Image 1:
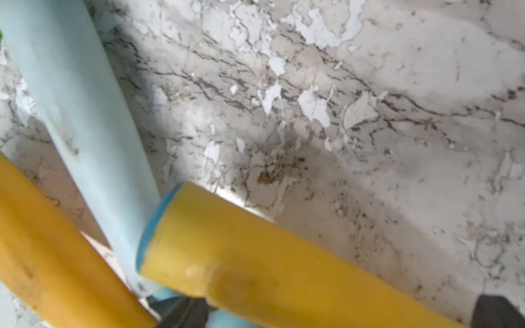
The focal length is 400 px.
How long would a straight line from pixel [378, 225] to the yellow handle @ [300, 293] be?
3.4 cm
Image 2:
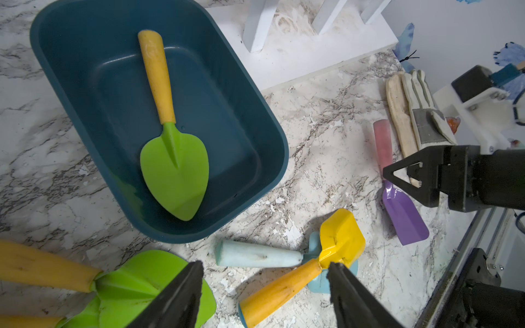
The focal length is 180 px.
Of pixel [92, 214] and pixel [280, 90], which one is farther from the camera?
Pixel [280, 90]
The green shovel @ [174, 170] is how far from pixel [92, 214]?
8.7 cm
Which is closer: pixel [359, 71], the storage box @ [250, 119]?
The storage box @ [250, 119]
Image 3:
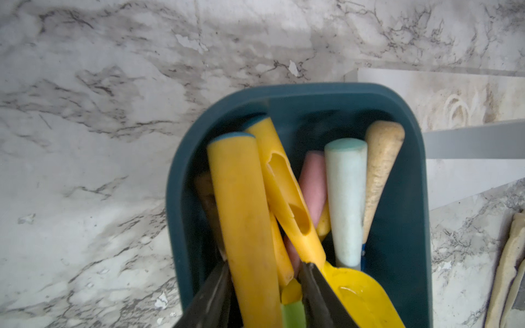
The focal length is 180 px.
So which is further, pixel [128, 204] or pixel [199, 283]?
Pixel [128, 204]
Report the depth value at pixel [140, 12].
12.2 cm
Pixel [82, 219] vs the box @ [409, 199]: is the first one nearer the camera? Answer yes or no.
Yes
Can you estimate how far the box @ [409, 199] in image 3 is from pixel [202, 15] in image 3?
20.1 cm
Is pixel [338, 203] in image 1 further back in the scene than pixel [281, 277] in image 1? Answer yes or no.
Yes
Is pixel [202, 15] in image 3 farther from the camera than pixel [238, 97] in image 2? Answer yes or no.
No
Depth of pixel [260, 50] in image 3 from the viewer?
15.1 cm
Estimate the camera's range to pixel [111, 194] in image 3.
12.2 cm
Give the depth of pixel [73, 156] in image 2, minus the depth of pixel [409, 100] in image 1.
7.8 cm
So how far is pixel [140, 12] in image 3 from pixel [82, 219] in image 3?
13.2 cm
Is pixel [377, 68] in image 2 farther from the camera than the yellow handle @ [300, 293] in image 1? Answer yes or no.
Yes
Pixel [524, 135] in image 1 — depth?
10.6 cm
